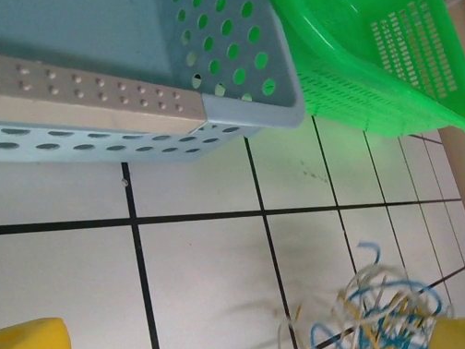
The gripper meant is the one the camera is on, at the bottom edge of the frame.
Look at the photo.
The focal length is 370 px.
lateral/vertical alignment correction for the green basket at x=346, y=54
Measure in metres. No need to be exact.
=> 0.05 metres to the right; 0.06 metres up
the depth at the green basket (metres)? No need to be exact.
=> 0.19 metres
